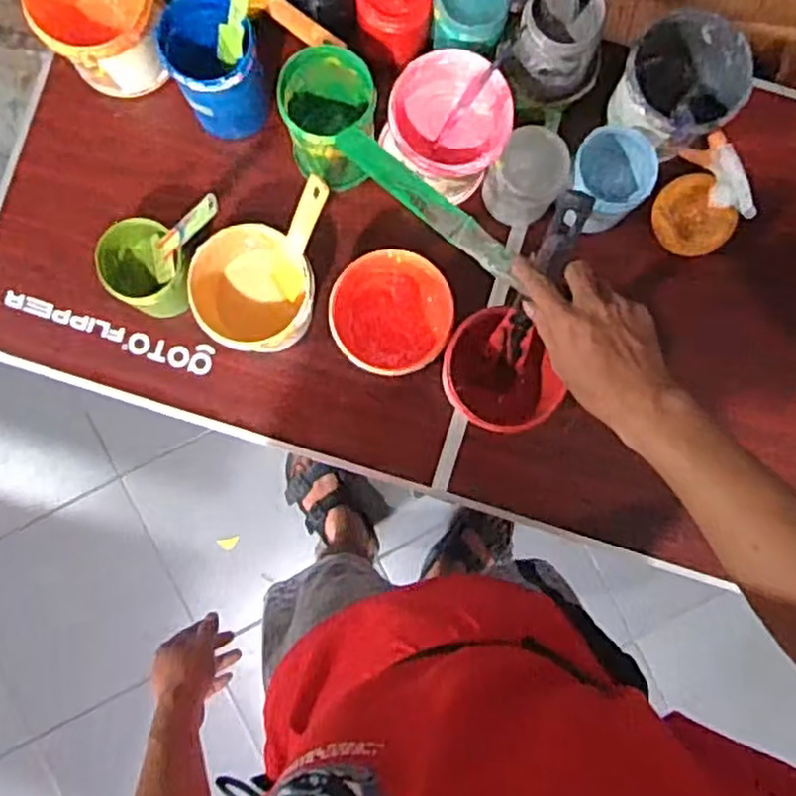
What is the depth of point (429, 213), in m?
0.672
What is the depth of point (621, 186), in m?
0.783
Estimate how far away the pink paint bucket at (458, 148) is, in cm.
80.8
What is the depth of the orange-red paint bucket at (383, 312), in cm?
80.7
